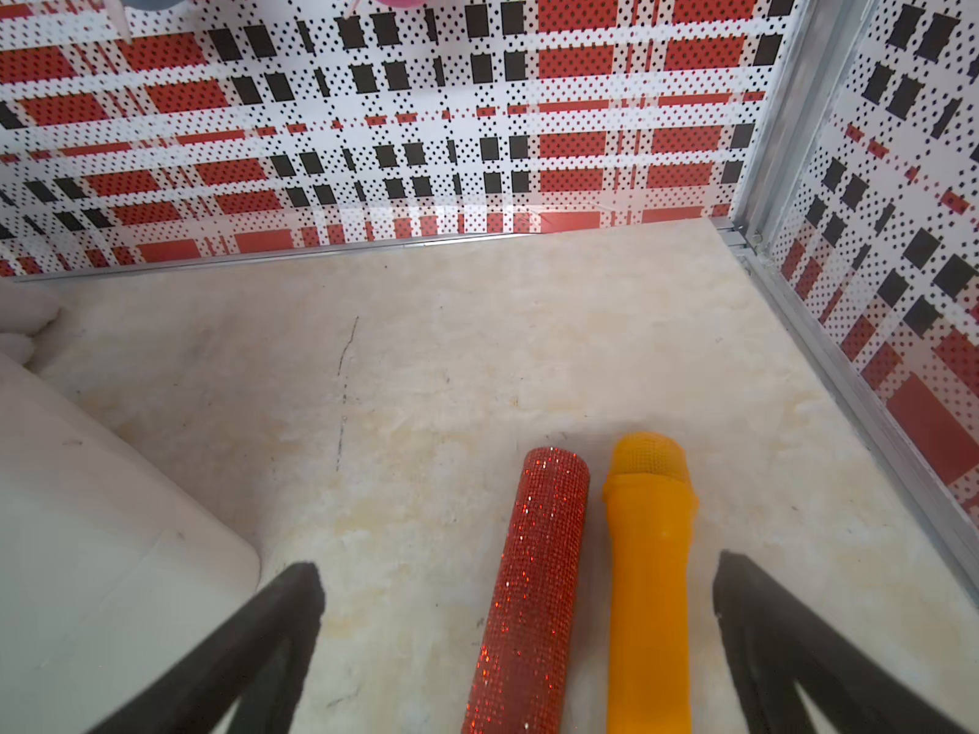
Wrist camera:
[request] to point at the red glitter microphone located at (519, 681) how must the gripper move in left right and up down
Measure in cm. Roughly is fine.
[reply] 0 right, 10 down
[request] What's the approach-axis offset to the red glitter microphone from the fingertips, in cm? Roughly is fine. Leave out the unit.
[reply] 4
